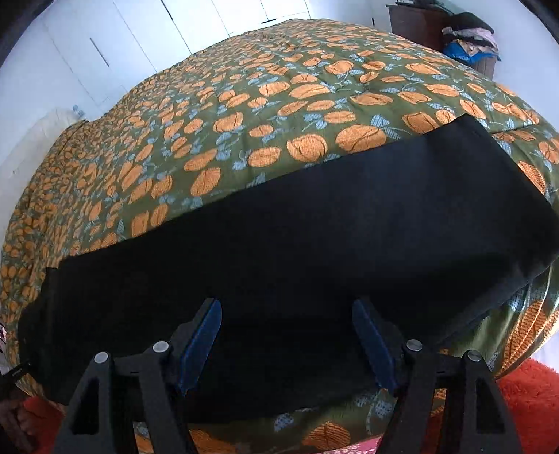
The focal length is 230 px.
Report the depth value at the spot at pixel (x=151, y=322). (in cm) -> About 13.4 centimeters.
How much distance separates the camera from the spot at pixel (x=220, y=252) (cm)? -> I'd estimate 14.9 centimeters.
I want the one farther from the camera, the spot at pixel (x=142, y=167) or the spot at pixel (x=305, y=429). -> The spot at pixel (x=142, y=167).
